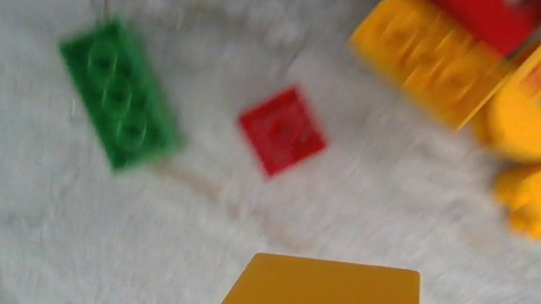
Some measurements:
The green brick at x=109, y=69 is where the small red lego at x=280, y=129 has to end up. Which way does it move, left or right?
left
Is the small red lego at x=280, y=129 too wide to fit between the fingers when they open to 2 inches?
nope
On the screen, to get to the green brick at x=109, y=69, which vertical direction does the small red lego at x=280, y=129 need to take?
up
